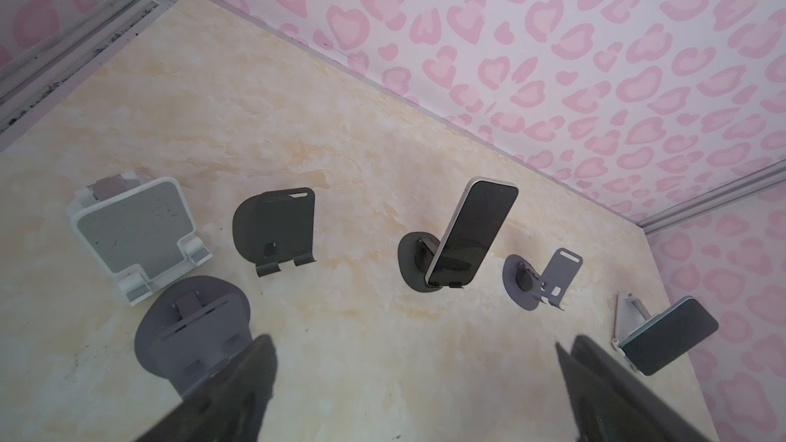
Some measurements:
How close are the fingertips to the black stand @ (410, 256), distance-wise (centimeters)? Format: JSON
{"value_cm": 33.8}
